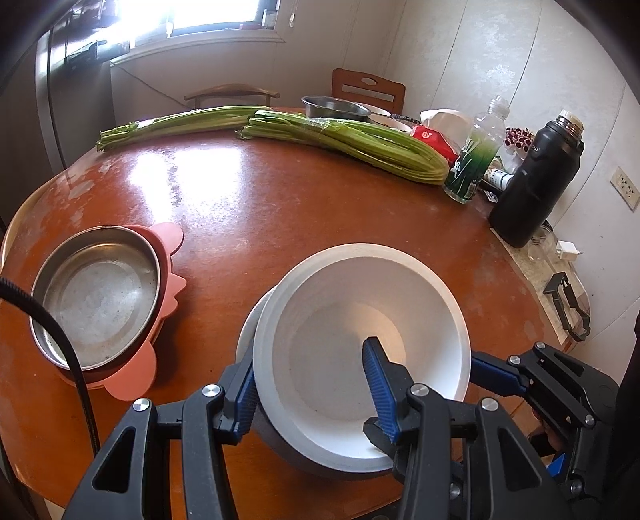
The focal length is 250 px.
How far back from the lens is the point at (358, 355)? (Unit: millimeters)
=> 140 millimeters.
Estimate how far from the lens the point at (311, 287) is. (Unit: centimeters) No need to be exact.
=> 12 centimeters.
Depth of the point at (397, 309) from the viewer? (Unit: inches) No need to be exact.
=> 5 inches.
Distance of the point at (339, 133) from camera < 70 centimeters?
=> Yes.
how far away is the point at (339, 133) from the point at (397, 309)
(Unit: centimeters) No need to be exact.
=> 36 centimeters.
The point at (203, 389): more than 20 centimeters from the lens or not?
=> No.
